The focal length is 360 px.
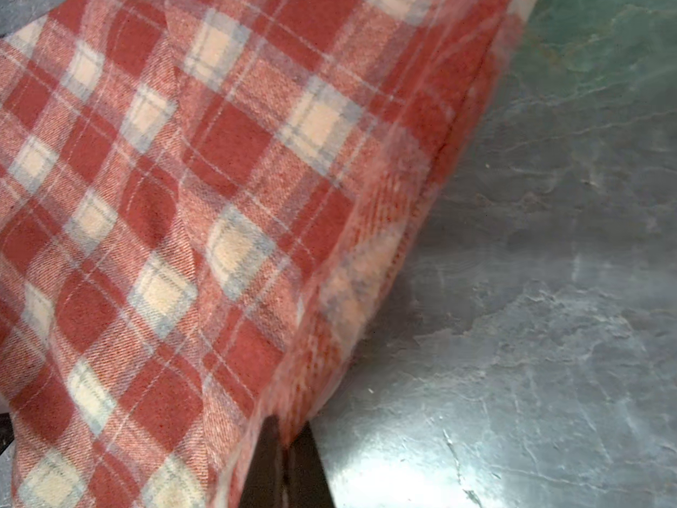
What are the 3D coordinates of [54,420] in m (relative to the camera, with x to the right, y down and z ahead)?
(-0.227, 0.125, 0.265)

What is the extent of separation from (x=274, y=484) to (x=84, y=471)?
277 millimetres

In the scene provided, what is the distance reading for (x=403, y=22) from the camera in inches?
8.44

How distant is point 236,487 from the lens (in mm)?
220

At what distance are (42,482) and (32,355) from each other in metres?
0.09

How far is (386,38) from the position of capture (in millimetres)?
215

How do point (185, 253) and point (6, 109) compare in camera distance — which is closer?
point (185, 253)

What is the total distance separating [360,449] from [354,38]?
22.8cm

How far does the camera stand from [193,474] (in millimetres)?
232

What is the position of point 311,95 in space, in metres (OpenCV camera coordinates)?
(-0.018, -0.092, 0.219)

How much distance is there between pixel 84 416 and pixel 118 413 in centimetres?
4.0

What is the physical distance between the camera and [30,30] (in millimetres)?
288

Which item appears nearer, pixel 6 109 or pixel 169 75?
pixel 169 75

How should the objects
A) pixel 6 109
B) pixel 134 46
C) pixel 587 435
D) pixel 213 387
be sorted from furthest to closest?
pixel 6 109, pixel 134 46, pixel 213 387, pixel 587 435

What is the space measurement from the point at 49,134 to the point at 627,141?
0.40 meters

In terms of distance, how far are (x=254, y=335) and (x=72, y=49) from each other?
282 millimetres

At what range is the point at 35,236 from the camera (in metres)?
0.27

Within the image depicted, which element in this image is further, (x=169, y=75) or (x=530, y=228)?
(x=169, y=75)

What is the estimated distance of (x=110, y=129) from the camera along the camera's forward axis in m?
0.26

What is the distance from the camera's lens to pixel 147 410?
0.778ft

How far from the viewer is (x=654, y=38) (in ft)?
0.66

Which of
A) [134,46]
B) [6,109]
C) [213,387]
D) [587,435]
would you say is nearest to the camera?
[587,435]

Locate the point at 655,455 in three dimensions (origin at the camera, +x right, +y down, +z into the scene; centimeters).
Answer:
(14.0, 8.5, 19.9)
